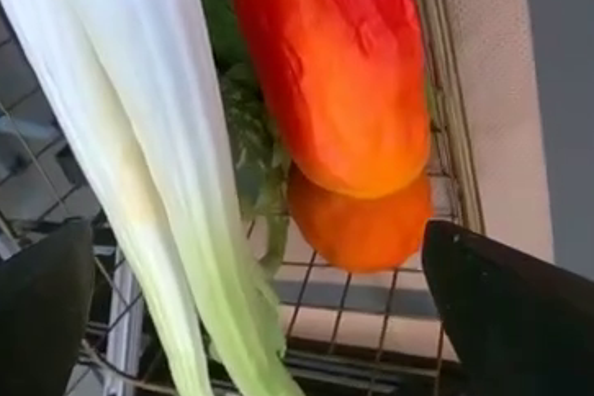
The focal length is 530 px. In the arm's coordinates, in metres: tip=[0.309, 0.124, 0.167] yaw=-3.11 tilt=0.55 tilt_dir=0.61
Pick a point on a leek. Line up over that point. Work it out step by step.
Leek: pixel (121, 97)
Going straight down, the gripper lands at: (372, 69)
Error right in the image ≈ -0.038 m
Error up in the image ≈ 0.020 m (measured parallel to the ground, though from here the point appears below the landing spot)
Image right, in the arm's axes = (cos(yaw), sin(yaw)) = (cos(-3.11), sin(-3.11)) = (-1.000, -0.032)
Image up, in the arm's axes = (-sin(yaw), cos(yaw)) = (0.032, -1.000)
Move = error right × image right + error up × image up = -0.038 × (-1.000, -0.032) + 0.020 × (0.032, -1.000) = (0.039, -0.019) m
New position = tip + move = (0.309, 0.124) + (0.039, -0.019) = (0.348, 0.105) m
Distance to move = √(0.039² + (-0.019)²) = 0.043 m
Lined up already (within 0.02 m)? 0.043 ≥ 0.02, so no
